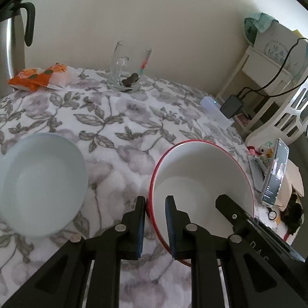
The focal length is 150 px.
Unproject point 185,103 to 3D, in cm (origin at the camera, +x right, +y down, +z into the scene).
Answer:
(9.0, -14.4, 38.9)

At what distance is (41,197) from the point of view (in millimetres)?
127

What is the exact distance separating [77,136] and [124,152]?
0.082 meters

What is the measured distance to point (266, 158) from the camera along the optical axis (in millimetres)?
379

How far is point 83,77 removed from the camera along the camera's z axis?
12.40 inches

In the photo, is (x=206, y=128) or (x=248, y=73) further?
(x=248, y=73)

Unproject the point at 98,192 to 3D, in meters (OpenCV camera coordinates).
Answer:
(-0.071, 0.049, 0.172)

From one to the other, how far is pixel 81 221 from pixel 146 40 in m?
0.485

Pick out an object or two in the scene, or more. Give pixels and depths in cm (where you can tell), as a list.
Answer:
- orange snack packet [40, 77]
- steel jug [4, 50]
- pale blue bowl [40, 182]: 13.4 cm
- glass mug [129, 69]

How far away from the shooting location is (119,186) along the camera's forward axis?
0.615 ft

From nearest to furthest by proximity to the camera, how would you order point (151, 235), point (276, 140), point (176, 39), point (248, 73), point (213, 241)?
point (213, 241) → point (151, 235) → point (276, 140) → point (176, 39) → point (248, 73)

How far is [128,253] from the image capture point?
6.1 centimetres

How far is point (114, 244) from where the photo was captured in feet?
0.199

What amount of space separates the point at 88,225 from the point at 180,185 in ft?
0.393

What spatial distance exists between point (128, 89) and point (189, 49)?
280 millimetres

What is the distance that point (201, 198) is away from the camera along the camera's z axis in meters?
0.164

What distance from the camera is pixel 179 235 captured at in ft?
0.235

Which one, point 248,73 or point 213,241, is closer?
point 213,241
